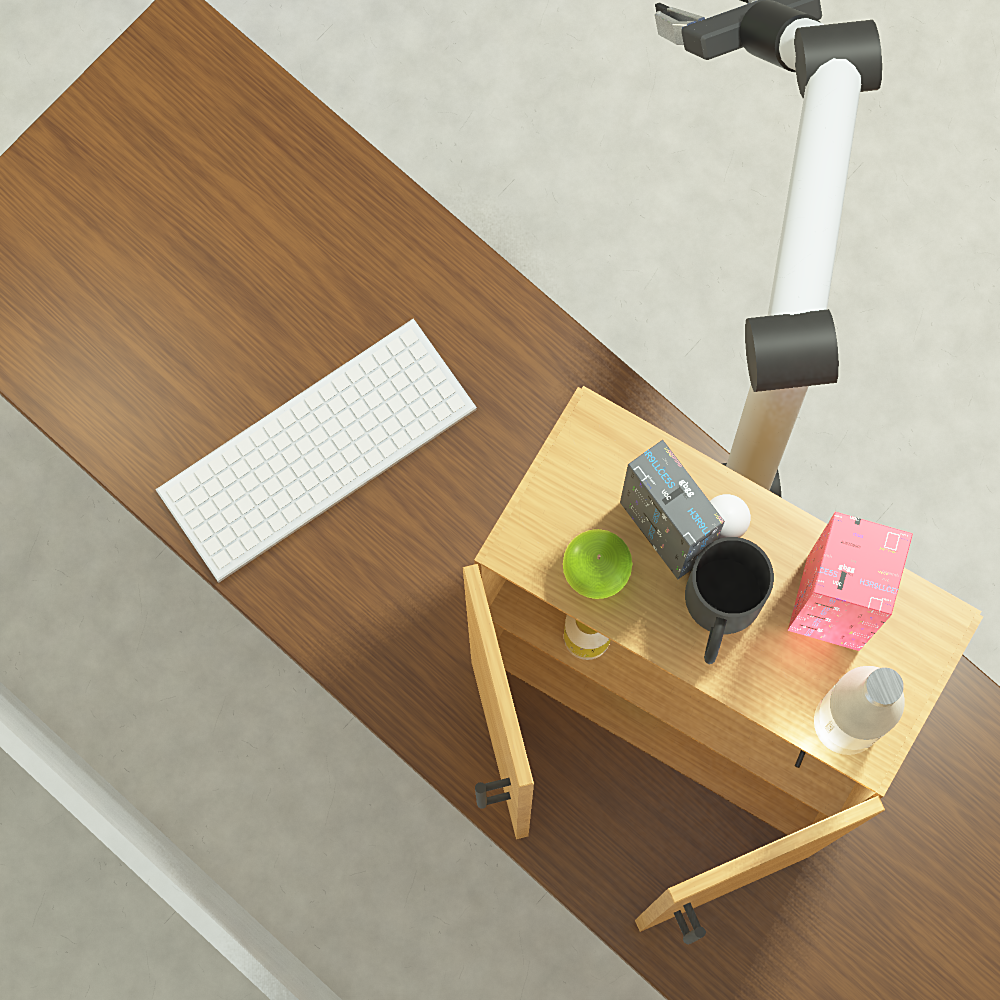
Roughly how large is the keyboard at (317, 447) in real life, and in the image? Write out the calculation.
Actual size ~ 35.6 cm
Edge pixels: (187, 535), (444, 363)
Size in the image = sqrt((444 - 187)**2 + (535 - 363)**2) = 309 px
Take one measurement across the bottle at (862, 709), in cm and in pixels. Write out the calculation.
Actual size ~ 5.9 cm
Edge pixels: (836, 683), (886, 733)
Size in the image = sqrt((886 - 836)**2 + (733 - 683)**2) = 71 px
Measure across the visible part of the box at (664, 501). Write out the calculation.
Actual size ~ 9.8 cm
Edge pixels: (633, 460), (701, 550)
Size in the image = sqrt((701 - 633)**2 + (550 - 460)**2) = 113 px
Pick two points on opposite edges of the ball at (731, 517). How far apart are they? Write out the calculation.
Actual size ~ 3.9 cm
Edge pixels: (727, 494), (736, 536)
Size in the image = sqrt((736 - 727)**2 + (536 - 494)**2) = 43 px
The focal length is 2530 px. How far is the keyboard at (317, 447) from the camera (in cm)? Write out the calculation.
Distance = focal length * actual size / size in the image = 2530 * 35.6 / 309 = 291.5 cm
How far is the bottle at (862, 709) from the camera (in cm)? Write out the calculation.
Distance = focal length * actual size / size in the image = 2530 * 5.9 / 71 = 210.2 cm
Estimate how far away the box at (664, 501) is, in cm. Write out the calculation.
Distance = focal length * actual size / size in the image = 2530 * 9.8 / 113 = 219.4 cm
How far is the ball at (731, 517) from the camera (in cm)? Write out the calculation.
Distance = focal length * actual size / size in the image = 2530 * 3.9 / 43 = 229.5 cm
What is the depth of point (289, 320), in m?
2.96
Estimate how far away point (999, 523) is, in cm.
379.8
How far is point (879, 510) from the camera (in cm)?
380.2
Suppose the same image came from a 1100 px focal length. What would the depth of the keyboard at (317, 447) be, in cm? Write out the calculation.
Distance = focal length * actual size / size in the image = 1100 * 35.6 / 309 = 126.7 cm
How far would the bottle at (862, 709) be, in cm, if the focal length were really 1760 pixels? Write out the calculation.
Distance = focal length * actual size / size in the image = 1760 * 5.9 / 71 = 146.3 cm
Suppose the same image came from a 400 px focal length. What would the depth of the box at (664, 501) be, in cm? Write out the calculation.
Distance = focal length * actual size / size in the image = 400 * 9.8 / 113 = 34.7 cm
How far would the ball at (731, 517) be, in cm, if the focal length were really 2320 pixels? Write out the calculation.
Distance = focal length * actual size / size in the image = 2320 * 3.9 / 43 = 210.4 cm
